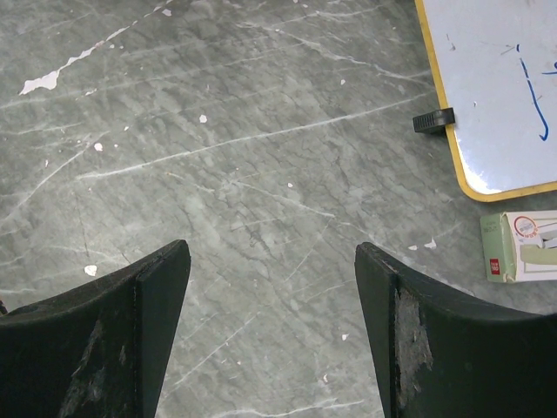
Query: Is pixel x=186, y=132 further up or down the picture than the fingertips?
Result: Up
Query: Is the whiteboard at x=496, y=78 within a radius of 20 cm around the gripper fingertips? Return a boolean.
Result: False
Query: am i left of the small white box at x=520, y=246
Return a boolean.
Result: True
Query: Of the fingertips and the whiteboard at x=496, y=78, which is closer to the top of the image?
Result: The whiteboard at x=496, y=78
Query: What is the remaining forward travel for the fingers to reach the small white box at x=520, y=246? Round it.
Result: 6 cm
